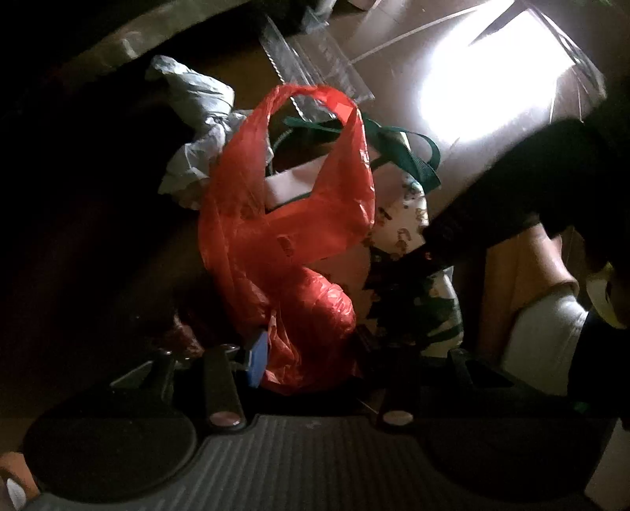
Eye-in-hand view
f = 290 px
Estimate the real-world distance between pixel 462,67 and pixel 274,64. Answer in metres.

0.309 m

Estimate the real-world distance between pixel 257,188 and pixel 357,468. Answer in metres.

0.122 m

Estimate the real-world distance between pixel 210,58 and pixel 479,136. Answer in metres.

0.329 m

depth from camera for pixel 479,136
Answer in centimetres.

31.8 cm

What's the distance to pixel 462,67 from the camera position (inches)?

13.2 in

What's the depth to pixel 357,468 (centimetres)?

4.6 cm

